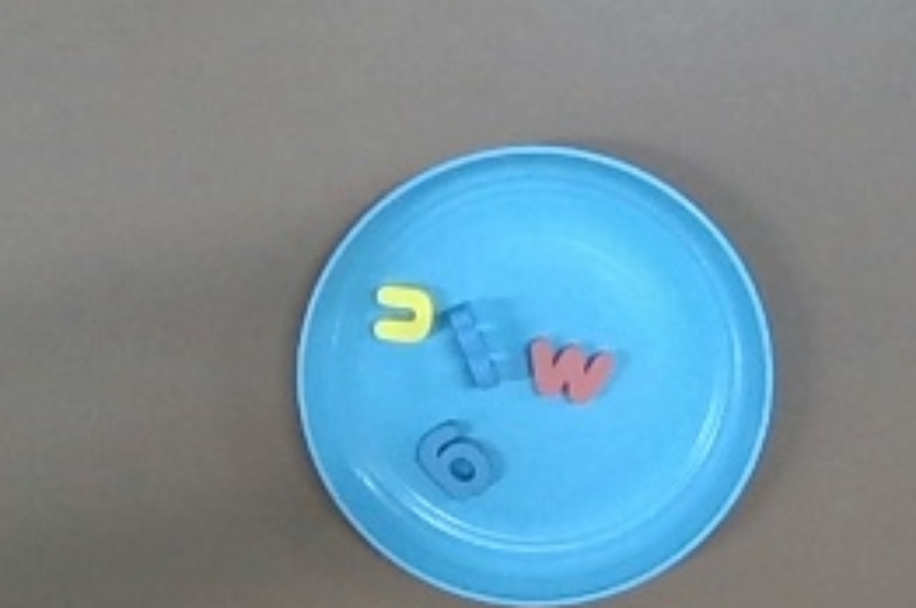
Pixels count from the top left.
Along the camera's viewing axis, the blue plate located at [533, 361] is 0.581m out.
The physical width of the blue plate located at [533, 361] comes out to 0.197m.
